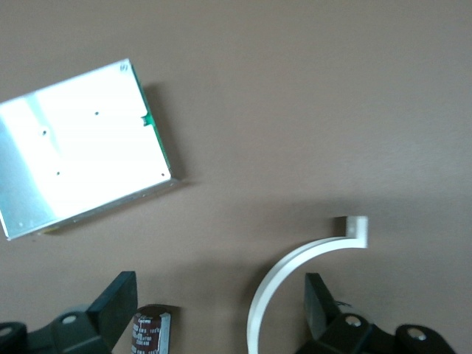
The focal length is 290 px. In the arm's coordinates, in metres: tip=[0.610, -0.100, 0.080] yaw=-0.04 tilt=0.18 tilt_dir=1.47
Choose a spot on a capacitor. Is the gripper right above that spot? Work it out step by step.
Capacitor: pixel (150, 333)
Spot straight below the gripper: (225, 261)
Error right in the image ≈ -0.057 m
Error up in the image ≈ -0.048 m
Image right, in the arm's axes = (cos(yaw), sin(yaw)) = (cos(-0.04), sin(-0.04)) = (0.999, -0.040)
Image up, in the arm's axes = (-sin(yaw), cos(yaw)) = (0.040, 0.999)
Move = error right * image right + error up * image up = -0.057 * (0.999, -0.040) + (-0.048) * (0.040, 0.999) = (-0.059, -0.046) m
New position = tip + move = (0.610, -0.100) + (-0.059, -0.046) = (0.551, -0.146) m
Distance to move = sqrt((-0.059)^2 + (-0.046)^2) = 0.075 m
Lined up (within 0.02 m)? 0.075 >= 0.02, so no
